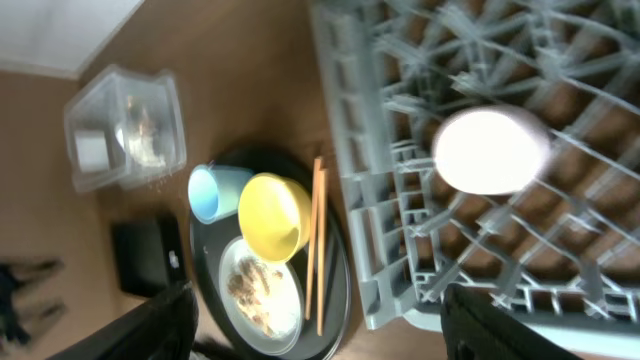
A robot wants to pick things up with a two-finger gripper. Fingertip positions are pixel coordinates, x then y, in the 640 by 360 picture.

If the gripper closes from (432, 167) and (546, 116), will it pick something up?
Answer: Yes

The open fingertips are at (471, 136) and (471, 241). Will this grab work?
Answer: No

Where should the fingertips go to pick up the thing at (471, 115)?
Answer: [[491, 96], [493, 206]]

